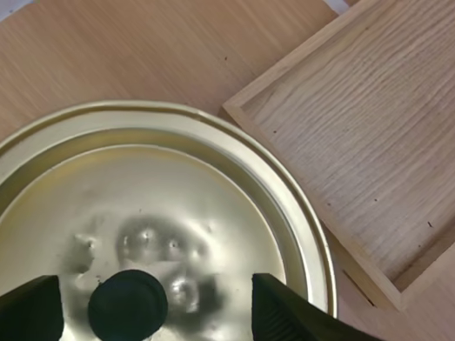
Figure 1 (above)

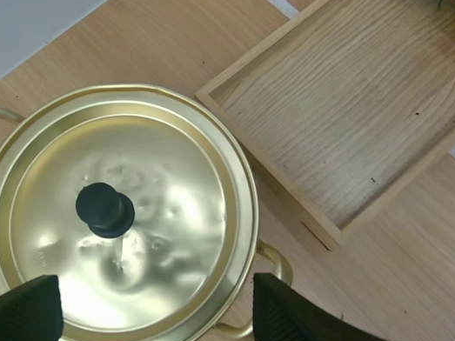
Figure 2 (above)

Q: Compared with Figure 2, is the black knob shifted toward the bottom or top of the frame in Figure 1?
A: Bottom
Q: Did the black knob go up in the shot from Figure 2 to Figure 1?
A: No
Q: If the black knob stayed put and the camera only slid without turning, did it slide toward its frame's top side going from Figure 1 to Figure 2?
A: No
